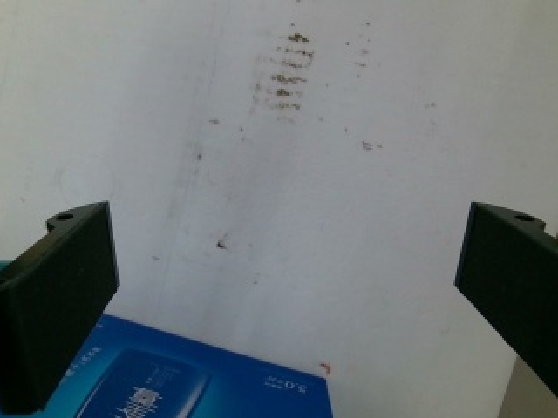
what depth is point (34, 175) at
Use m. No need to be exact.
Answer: 0.31m
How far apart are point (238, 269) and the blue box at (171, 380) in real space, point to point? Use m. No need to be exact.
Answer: 0.10m
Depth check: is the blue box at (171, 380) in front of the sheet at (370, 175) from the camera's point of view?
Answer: yes
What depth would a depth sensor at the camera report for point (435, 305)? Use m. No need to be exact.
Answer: 0.32m
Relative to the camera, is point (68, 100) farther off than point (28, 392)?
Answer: yes
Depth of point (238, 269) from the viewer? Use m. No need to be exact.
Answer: 0.32m
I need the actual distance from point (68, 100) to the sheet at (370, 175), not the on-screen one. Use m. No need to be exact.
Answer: 0.26m
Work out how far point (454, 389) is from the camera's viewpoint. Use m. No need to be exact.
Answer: 0.32m
